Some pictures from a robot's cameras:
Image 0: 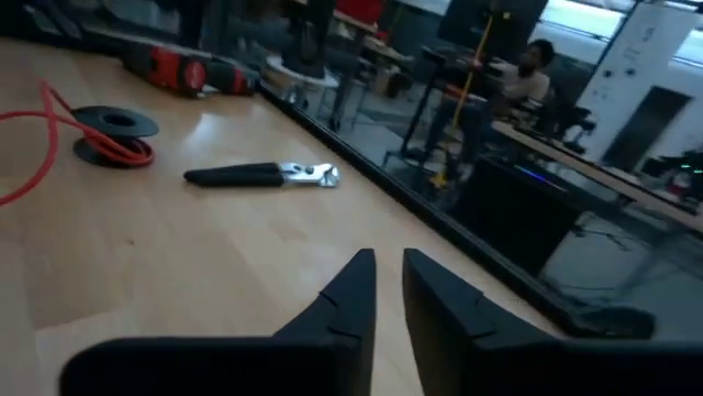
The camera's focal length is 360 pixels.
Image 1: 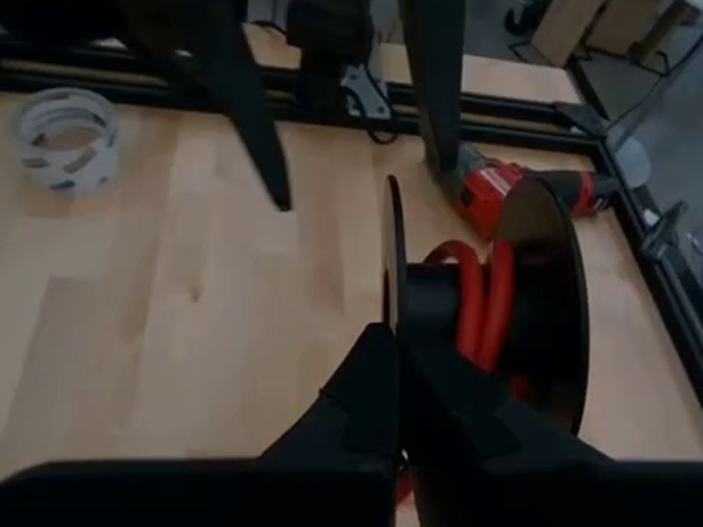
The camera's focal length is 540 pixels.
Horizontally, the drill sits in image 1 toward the right.
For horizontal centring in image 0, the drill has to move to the right.
